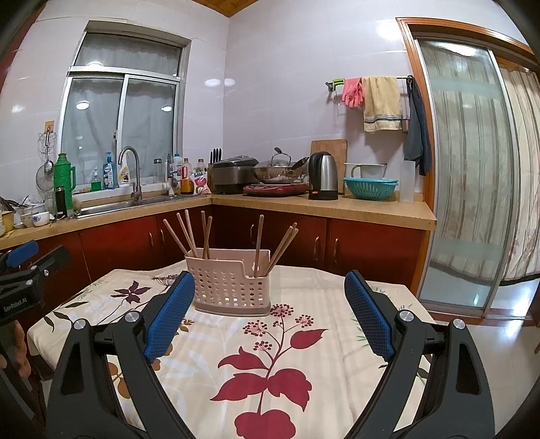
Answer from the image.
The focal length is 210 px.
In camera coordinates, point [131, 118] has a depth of 1299 millimeters.
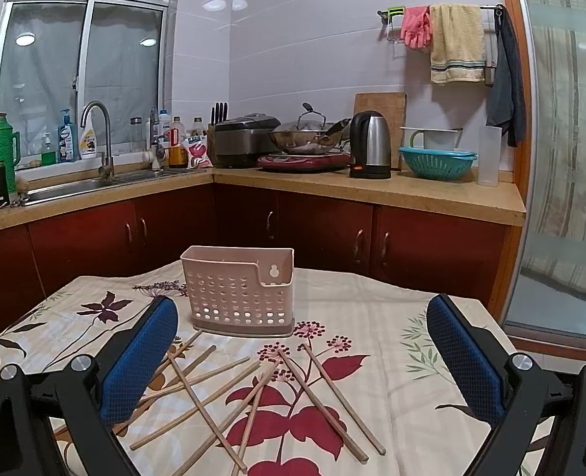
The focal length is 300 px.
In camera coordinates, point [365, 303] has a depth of 619 millimeters.
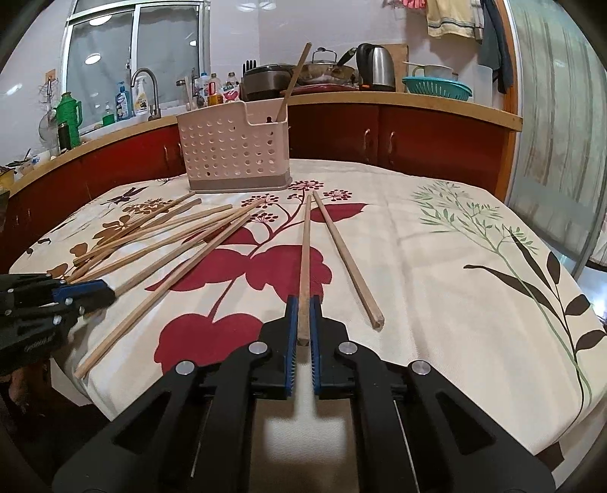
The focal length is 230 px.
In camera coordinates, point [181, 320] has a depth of 145 millimeters.
